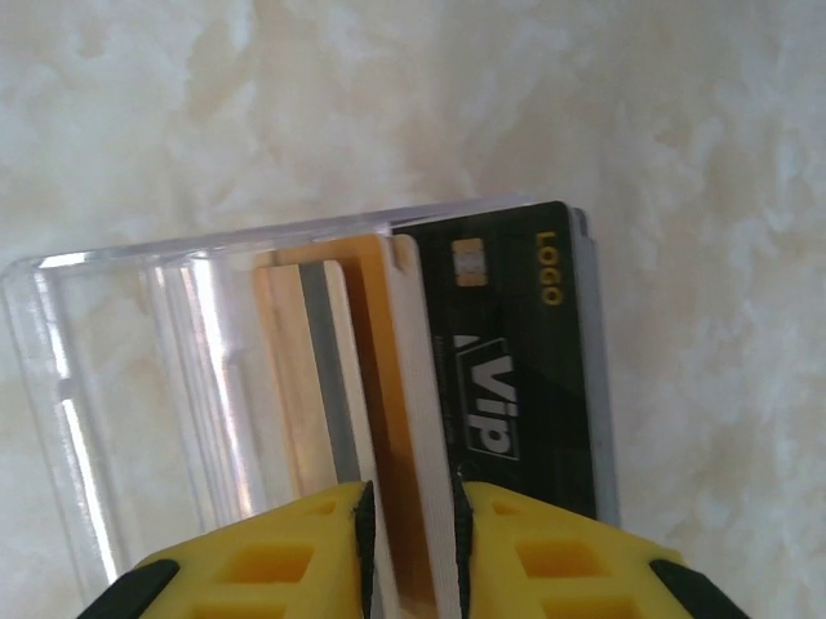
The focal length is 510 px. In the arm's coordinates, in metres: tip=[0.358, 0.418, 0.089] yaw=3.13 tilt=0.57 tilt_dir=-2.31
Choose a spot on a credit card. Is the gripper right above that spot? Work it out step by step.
Credit card: pixel (420, 387)
Where the gripper would land: (388, 480)
Gap right in the image ≈ 0.005 m
Gap up in the image ≈ 0.020 m
Image right, in the arm's axes = (cos(yaw), sin(yaw)) = (cos(3.13), sin(3.13)) = (-1.000, 0.012)
Image up, in the arm's axes = (-sin(yaw), cos(yaw)) = (-0.012, -1.000)
Move = gap right · image right + gap up · image up = 0.005 · (-1.000, 0.012) + 0.020 · (-0.012, -1.000) = (-0.005, -0.020) m
Goal = tip + move = (0.358, 0.418) + (-0.005, -0.020) = (0.353, 0.398) m
Distance to move = √((-0.005)² + (-0.020)²) = 0.021 m
Lined up (within 0.02 m)? 0.021 ≥ 0.02, so no
